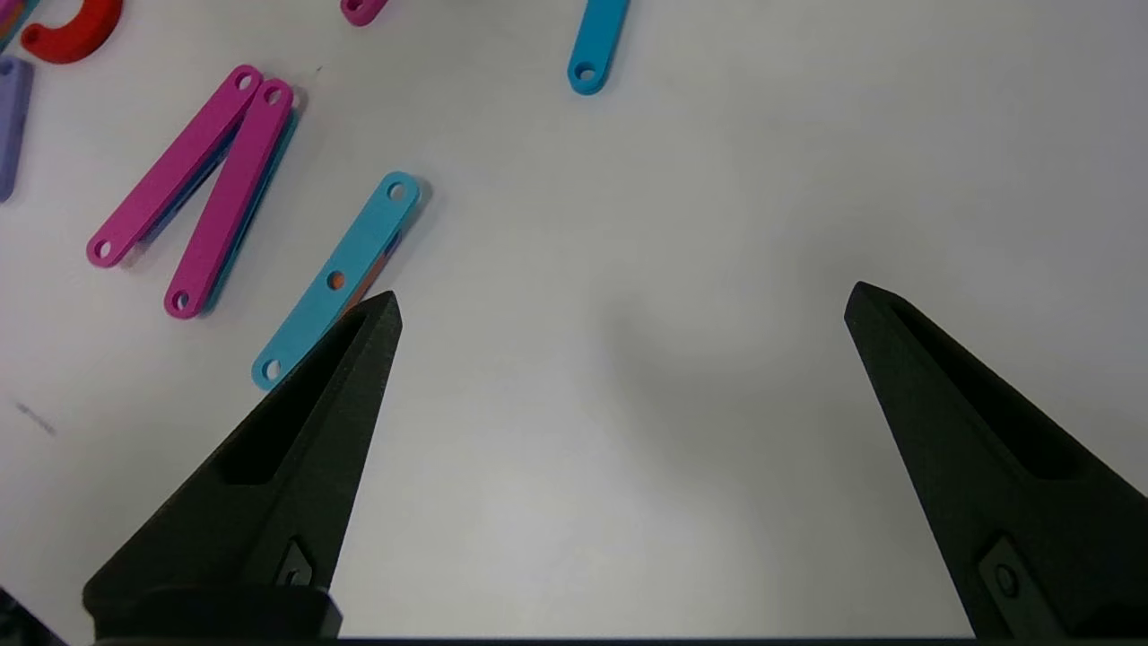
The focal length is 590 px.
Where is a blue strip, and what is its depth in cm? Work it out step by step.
Position in the image: (377, 230)
Opposite edges: (264, 389), (413, 177)
Span in pixels = sqrt((413 - 264)**2 + (389 - 177)**2) = 259 px
Physical span ~ 11.8 cm
Distance = focal length * physical span / span in pixels = 590 * 11.8 / 259 = 26.9 cm
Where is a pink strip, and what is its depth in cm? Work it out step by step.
Position in the image: (217, 117)
Opposite edges: (94, 264), (257, 71)
Span in pixels = sqrt((257 - 94)**2 + (264 - 71)**2) = 253 px
Physical span ~ 12.9 cm
Distance = focal length * physical span / span in pixels = 590 * 12.9 / 253 = 30.1 cm
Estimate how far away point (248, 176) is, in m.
0.286
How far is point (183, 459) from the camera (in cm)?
27.8
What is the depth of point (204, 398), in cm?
28.2
